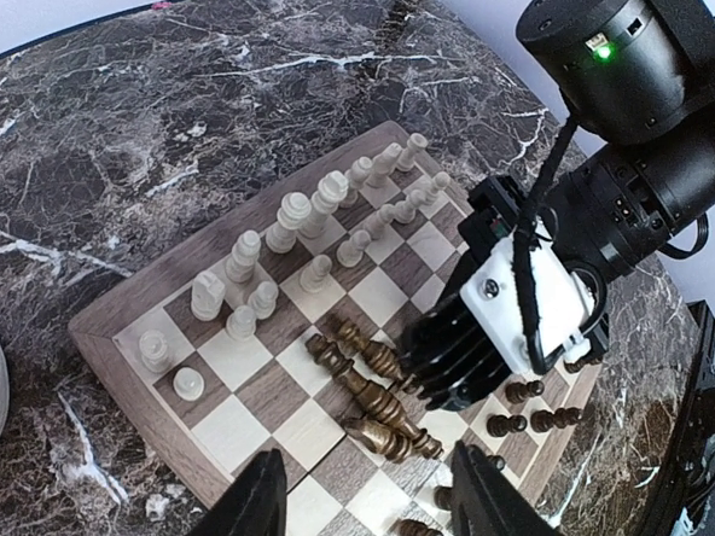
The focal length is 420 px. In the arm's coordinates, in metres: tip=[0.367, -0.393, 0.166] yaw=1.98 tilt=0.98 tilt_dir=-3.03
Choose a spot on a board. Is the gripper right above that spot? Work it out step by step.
Board: at (268, 397)
Where the gripper would land: (264, 458)
Offset right in the picture ≈ -0.003 m
Offset up in the picture ≈ 0.034 m
Picture right, in the arm's axes = (cos(yaw), sin(yaw)) = (cos(1.98), sin(1.98)) = (-0.398, 0.917)
Picture up, in the arm's axes = (-sin(yaw), cos(yaw)) = (-0.917, -0.398)
Move = offset right × picture right + offset up × picture up = -0.003 × (-0.398, 0.917) + 0.034 × (-0.917, -0.398) = (-0.030, -0.016) m
Goal = tip + move = (0.367, -0.393) + (-0.030, -0.016) = (0.337, -0.409) m
Distance to move = √((-0.030)² + (-0.016)²) = 0.034 m
Lined up (within 0.02 m)? 0.034 ≥ 0.02, so no
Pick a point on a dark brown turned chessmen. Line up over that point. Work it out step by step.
Dark brown turned chessmen: at (499, 426)
Where the gripper would land: (264, 458)
Offset right in the picture ≈ 0.142 m
Offset up in the picture ≈ 0.017 m
Picture right, in the arm's axes = (cos(yaw), sin(yaw)) = (cos(1.98), sin(1.98)) = (-0.398, 0.917)
Picture up, in the arm's axes = (-sin(yaw), cos(yaw)) = (-0.917, -0.398)
Move = offset right × picture right + offset up × picture up = 0.142 × (-0.398, 0.917) + 0.017 × (-0.917, -0.398) = (-0.072, 0.123) m
Goal = tip + move = (0.367, -0.393) + (-0.072, 0.123) = (0.295, -0.270) m
Distance to move = √((-0.072)² + 0.123²) = 0.143 m
Lined up to begin with (within 0.02 m)? 0.143 ≥ 0.02, so no
